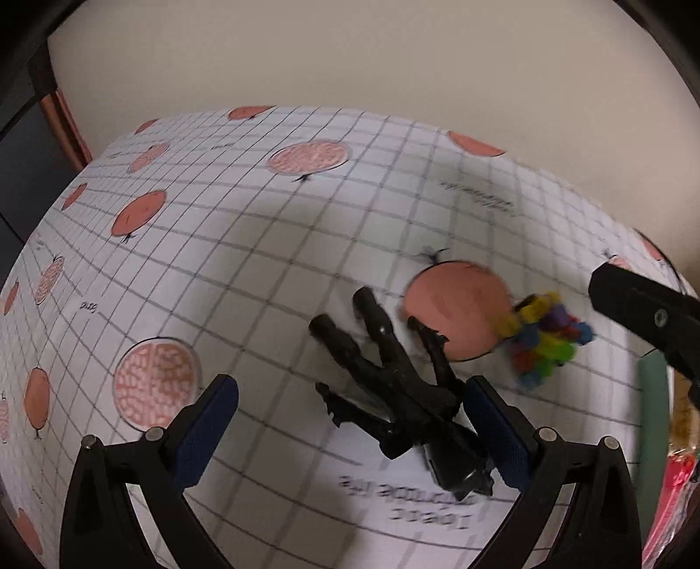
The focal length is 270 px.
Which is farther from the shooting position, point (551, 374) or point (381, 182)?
point (381, 182)

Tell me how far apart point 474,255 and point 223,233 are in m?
0.170

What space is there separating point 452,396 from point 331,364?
2.29 inches

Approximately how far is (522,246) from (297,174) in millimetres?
183

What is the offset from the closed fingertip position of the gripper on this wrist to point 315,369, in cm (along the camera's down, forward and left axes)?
(-0.2, -0.5, 1.6)

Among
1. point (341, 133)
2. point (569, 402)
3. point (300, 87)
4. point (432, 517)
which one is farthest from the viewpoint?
point (300, 87)

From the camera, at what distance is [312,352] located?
0.130m

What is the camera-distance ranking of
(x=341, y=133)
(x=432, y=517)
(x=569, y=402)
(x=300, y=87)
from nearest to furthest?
1. (x=432, y=517)
2. (x=569, y=402)
3. (x=341, y=133)
4. (x=300, y=87)

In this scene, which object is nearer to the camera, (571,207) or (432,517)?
(432,517)

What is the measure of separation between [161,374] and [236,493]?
7.8cm

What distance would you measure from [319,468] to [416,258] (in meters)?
0.126

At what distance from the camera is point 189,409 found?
7.4 cm

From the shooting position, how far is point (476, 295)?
0.473 feet

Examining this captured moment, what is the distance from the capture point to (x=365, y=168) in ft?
0.659

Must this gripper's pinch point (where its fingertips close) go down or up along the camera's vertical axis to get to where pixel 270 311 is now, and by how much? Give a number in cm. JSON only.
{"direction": "up", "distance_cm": 2.9}

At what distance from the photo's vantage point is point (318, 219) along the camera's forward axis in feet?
0.566

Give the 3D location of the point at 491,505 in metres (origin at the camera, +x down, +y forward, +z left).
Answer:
(0.100, 0.089, -0.070)

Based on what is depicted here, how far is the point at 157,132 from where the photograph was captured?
299mm

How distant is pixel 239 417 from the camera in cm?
11.4

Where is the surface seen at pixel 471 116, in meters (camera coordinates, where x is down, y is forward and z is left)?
(-0.209, 0.228, -0.139)

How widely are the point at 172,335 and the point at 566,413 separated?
0.236 m

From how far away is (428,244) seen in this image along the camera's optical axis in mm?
162

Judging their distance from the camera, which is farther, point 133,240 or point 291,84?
point 291,84

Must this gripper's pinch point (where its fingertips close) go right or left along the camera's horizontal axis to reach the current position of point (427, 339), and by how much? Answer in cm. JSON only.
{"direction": "right", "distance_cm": 3.7}

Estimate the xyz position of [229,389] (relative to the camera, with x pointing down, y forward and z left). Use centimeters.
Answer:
(3.5, 9.4, 4.7)

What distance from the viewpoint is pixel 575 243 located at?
167 millimetres

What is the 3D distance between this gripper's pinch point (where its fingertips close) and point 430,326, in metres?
0.048
